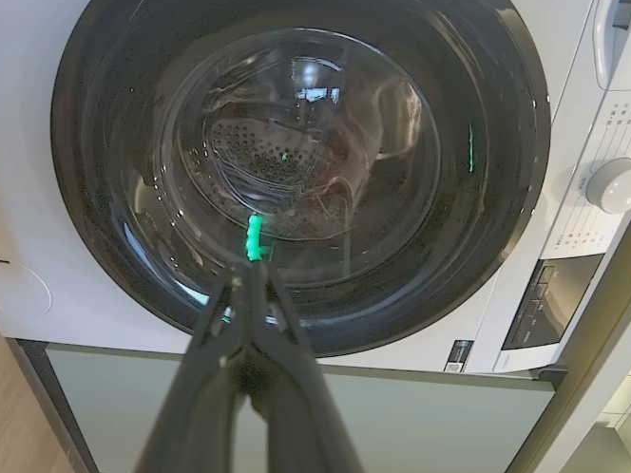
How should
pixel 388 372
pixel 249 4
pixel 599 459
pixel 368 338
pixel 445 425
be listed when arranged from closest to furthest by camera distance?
pixel 249 4
pixel 368 338
pixel 388 372
pixel 445 425
pixel 599 459

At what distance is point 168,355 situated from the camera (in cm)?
69.6

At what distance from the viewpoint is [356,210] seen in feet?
1.743

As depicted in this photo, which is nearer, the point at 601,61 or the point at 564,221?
the point at 601,61

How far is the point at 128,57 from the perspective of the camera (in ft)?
1.314

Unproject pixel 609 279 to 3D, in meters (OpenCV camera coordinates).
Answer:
(0.341, 0.050, 0.582)

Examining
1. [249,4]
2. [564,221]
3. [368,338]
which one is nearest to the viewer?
[249,4]

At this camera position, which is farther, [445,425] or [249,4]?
[445,425]

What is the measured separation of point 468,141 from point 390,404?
1.475 ft

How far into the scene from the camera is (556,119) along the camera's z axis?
43.8 cm

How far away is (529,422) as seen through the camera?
0.736 m

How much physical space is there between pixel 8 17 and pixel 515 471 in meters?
0.955

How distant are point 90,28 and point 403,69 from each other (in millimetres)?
280

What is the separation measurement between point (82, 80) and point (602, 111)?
0.470 m

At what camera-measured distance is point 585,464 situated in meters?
1.389

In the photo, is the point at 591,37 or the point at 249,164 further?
the point at 249,164

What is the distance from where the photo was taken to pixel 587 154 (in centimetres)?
45.9

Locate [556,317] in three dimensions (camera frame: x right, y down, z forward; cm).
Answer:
(28.7, 9.7, 59.7)

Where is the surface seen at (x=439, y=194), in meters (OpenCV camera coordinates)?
(0.126, -0.044, 0.496)

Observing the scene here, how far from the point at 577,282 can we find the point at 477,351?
0.152 metres

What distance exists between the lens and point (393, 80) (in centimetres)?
44.1

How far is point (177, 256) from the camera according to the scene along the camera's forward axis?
0.531m

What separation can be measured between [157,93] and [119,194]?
11.8cm
